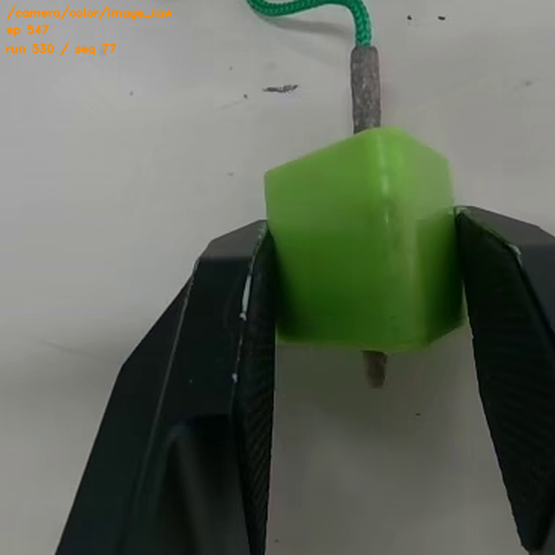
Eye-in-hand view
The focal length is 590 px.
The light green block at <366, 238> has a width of 2.7 cm.
